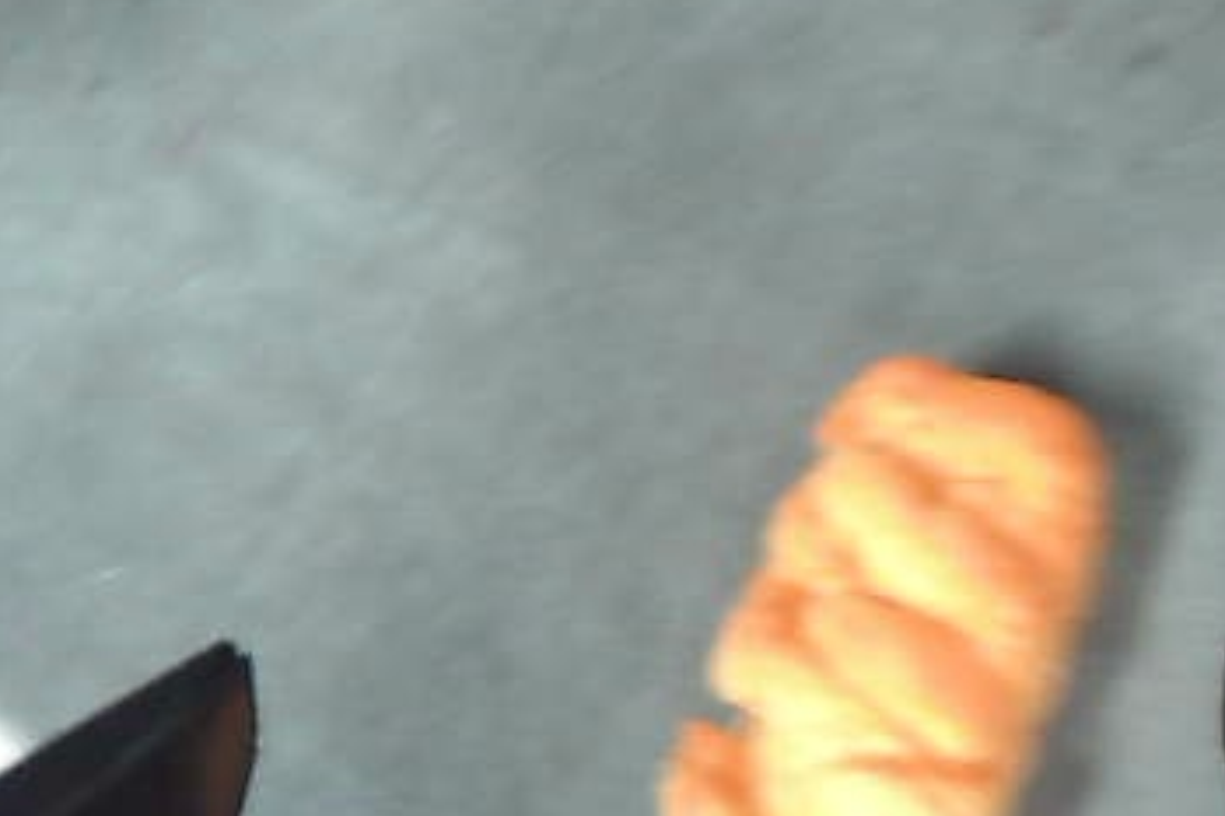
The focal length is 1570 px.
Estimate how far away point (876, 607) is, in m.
0.280
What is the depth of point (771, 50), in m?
0.373
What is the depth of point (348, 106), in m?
0.419
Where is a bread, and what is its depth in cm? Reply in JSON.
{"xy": [904, 642], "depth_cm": 27.6}
